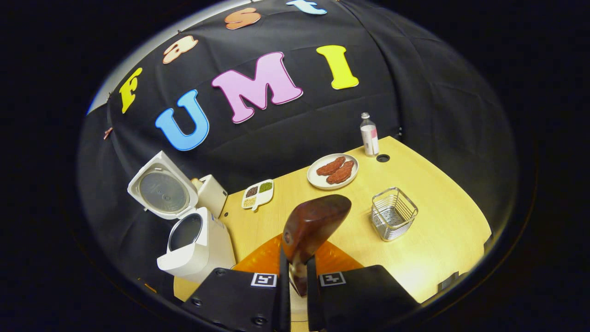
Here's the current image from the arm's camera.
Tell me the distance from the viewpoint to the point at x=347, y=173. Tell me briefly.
About 0.511 m.
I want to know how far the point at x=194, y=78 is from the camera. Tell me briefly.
It's 0.428 m away.
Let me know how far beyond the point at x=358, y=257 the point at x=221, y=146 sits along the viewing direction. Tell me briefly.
By about 0.400 m.
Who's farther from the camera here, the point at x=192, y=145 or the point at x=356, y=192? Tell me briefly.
The point at x=192, y=145 sits farther back.
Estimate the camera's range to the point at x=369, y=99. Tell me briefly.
The depth is 0.665 m.
